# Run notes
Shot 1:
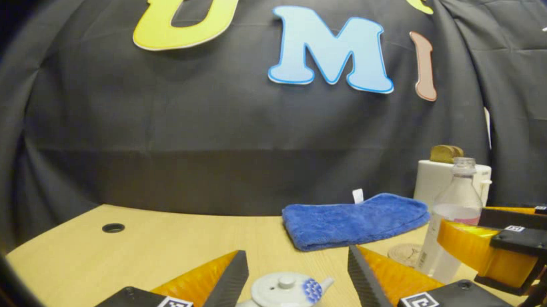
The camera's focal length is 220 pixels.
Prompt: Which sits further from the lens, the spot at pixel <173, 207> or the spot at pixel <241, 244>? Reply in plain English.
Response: Probably the spot at pixel <173, 207>.

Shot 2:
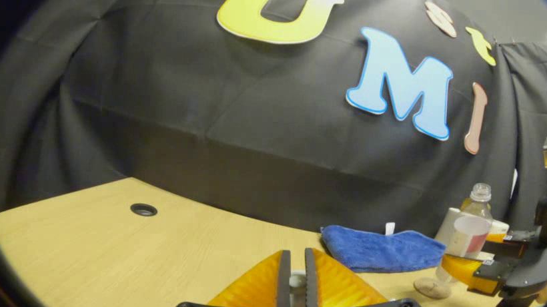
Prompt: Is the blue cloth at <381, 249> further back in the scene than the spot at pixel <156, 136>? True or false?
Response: False.

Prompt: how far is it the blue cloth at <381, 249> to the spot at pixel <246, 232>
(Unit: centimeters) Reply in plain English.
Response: The distance is about 30.9 centimeters.

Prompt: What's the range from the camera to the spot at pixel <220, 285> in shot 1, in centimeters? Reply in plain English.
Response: Roughly 9.0 centimeters from the viewpoint.

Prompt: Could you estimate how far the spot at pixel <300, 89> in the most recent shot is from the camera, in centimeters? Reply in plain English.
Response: Around 50.8 centimeters.

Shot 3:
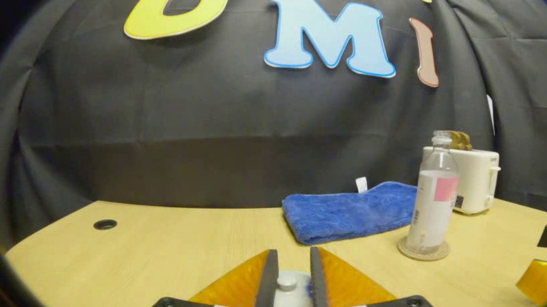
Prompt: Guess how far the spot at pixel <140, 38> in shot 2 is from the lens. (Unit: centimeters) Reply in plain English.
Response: Around 47.9 centimeters.

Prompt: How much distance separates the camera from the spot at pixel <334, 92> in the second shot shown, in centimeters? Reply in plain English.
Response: Roughly 51.0 centimeters.

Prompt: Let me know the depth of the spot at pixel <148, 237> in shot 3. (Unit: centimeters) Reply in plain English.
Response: It's 31.9 centimeters away.

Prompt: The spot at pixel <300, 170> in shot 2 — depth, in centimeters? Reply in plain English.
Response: The depth is 50.9 centimeters.

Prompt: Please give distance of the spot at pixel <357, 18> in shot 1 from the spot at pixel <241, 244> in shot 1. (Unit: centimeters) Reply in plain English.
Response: Roughly 80.6 centimeters.

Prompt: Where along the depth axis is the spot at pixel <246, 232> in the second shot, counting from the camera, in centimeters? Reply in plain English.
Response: The spot at pixel <246, 232> in the second shot sits about 42.7 centimeters away.

